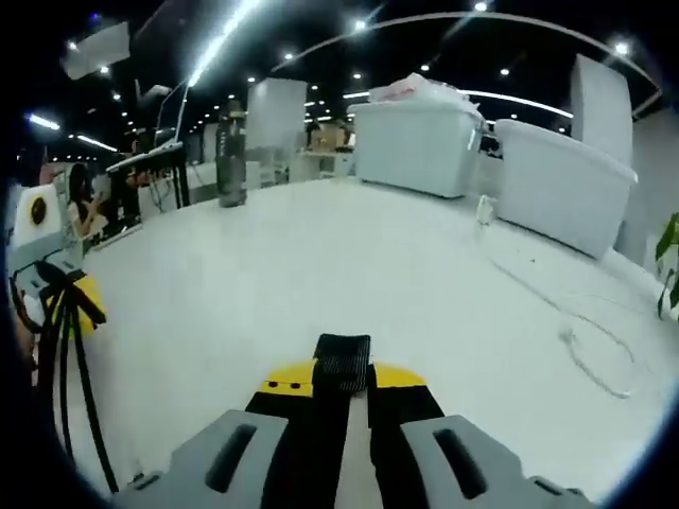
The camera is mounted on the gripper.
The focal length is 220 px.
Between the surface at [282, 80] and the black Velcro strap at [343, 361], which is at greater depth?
the surface at [282, 80]
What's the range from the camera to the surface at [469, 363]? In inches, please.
5.0 inches
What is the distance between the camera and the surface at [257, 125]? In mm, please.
3934 millimetres
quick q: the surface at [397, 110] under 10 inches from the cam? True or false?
false
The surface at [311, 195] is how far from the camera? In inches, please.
21.4 inches
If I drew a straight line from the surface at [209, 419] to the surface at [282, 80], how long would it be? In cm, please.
560.8 centimetres
